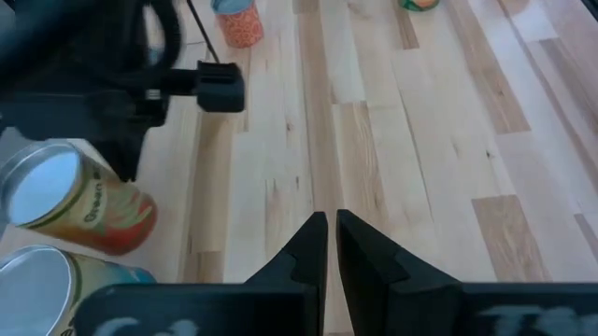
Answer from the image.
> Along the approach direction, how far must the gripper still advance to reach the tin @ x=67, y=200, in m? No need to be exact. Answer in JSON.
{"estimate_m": 0.10}
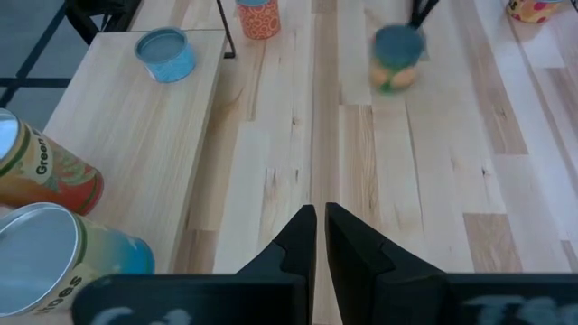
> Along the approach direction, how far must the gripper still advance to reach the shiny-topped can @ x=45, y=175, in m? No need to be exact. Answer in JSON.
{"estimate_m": 0.13}
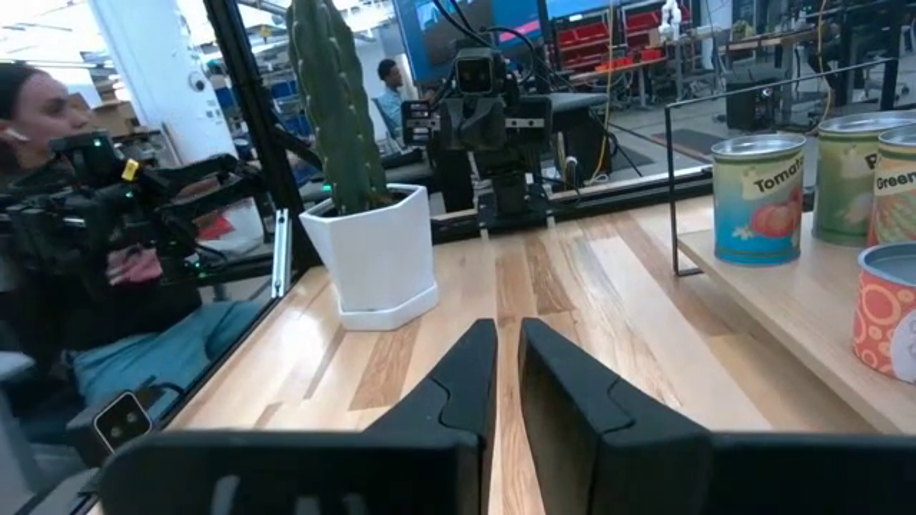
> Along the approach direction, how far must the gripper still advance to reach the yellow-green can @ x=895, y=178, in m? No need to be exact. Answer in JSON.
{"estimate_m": 0.22}
